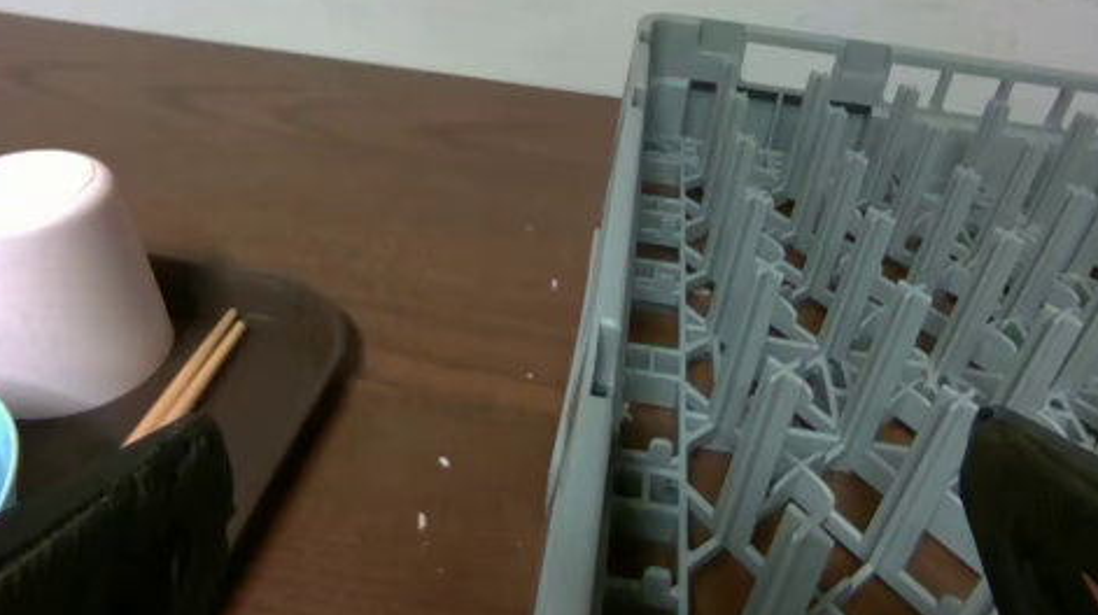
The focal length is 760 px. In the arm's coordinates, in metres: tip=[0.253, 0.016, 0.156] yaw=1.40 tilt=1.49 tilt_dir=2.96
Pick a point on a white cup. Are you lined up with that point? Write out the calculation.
White cup: pixel (59, 322)
Spot straight below the gripper: below the picture
Error right in the picture ≈ -0.179 m
Error up in the picture ≈ 0.148 m
Picture right, in the arm's axes = (cos(yaw), sin(yaw)) = (cos(1.40), sin(1.40)) = (0.170, 0.985)
Picture up, in the arm's axes = (-sin(yaw), cos(yaw)) = (-0.985, 0.170)
Move = error right × picture right + error up × picture up = -0.179 × (0.170, 0.985) + 0.148 × (-0.985, 0.170) = (-0.176, -0.151) m
Goal = tip + move = (0.253, 0.016) + (-0.176, -0.151) = (0.077, -0.135) m
Distance to move = √((-0.176)² + (-0.151)²) = 0.232 m
Lined up (within 0.02 m)? 0.232 ≥ 0.02, so no
